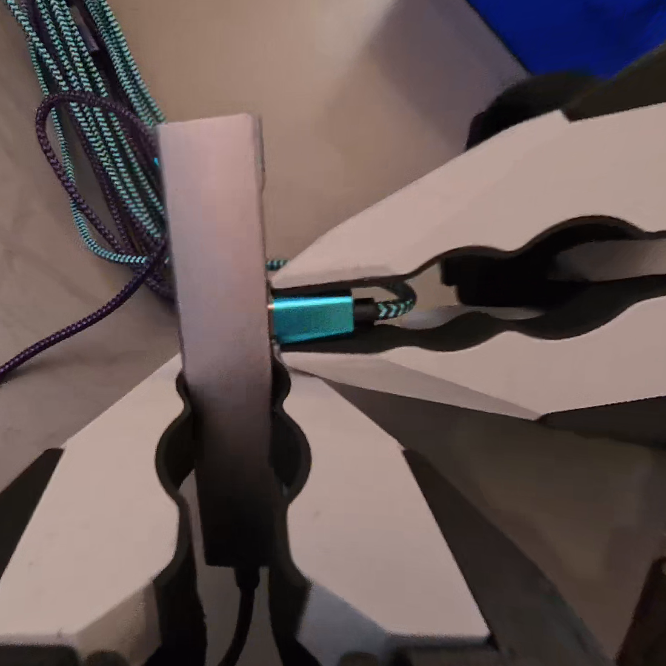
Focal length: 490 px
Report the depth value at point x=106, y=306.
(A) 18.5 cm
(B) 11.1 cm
(A)
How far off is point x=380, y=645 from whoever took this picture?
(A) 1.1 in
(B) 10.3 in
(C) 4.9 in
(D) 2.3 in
(D)
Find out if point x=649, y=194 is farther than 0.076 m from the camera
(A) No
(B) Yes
(B)
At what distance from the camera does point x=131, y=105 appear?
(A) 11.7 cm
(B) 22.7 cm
(B)
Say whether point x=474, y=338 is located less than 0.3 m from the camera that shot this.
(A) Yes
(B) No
(A)
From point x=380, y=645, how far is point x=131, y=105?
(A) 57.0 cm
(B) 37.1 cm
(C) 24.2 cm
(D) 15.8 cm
(C)
